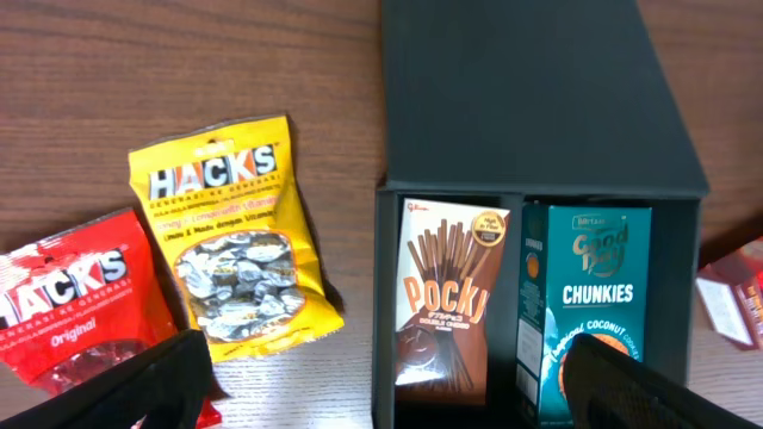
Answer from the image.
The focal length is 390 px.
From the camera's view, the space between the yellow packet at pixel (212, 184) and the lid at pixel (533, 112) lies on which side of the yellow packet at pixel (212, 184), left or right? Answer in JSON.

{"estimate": "right"}

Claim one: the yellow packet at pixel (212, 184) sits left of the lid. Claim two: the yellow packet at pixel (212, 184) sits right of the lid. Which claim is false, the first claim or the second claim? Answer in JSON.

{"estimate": "the second claim"}

